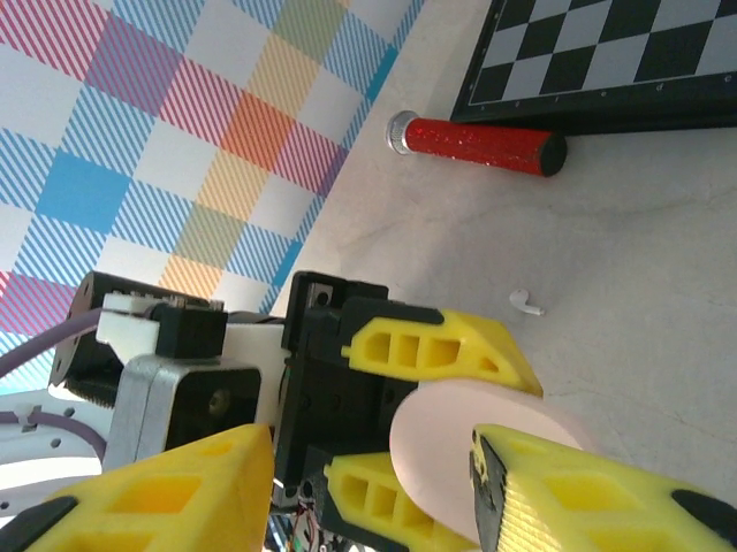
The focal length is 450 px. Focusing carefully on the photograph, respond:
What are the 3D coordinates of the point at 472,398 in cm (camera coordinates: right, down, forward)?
(3.1, 3.4, 12.7)

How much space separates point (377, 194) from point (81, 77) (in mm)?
385

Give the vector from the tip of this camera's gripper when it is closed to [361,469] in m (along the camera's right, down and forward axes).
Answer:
(-0.002, 0.030, 0.060)

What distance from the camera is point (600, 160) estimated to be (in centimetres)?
38.0

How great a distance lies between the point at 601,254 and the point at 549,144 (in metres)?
0.104

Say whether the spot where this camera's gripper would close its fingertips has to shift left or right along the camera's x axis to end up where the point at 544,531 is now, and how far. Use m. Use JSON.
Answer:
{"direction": "right", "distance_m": 0.021}

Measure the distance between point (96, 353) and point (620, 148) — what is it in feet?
1.305

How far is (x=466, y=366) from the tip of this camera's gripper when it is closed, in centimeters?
5.8

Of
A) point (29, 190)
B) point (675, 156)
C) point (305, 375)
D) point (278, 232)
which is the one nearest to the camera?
point (305, 375)

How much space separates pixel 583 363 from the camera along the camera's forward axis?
1.134 feet

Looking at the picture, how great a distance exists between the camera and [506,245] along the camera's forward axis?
1.404 ft

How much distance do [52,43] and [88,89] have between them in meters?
0.055

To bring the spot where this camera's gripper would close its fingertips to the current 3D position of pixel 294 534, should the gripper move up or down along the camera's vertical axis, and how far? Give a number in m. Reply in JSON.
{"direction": "down", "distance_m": 0.238}

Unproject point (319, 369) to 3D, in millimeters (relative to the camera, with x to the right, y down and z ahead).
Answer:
(-17, 37, 180)

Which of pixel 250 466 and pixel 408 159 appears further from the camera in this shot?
pixel 408 159

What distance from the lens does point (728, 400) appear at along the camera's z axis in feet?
0.904

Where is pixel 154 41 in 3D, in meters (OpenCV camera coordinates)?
(-0.259, -0.294, 0.559)

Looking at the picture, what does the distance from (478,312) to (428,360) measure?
29.5 cm

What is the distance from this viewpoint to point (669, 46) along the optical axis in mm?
321

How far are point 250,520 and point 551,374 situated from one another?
334 millimetres

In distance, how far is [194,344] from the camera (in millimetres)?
145

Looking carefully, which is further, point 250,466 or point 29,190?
point 29,190

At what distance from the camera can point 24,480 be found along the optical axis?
11.27 inches

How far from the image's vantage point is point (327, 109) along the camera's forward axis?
0.705 metres

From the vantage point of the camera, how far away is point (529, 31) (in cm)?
42.5

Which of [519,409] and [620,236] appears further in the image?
[620,236]

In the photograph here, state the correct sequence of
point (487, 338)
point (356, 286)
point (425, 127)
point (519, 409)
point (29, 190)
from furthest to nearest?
point (29, 190) → point (425, 127) → point (356, 286) → point (487, 338) → point (519, 409)
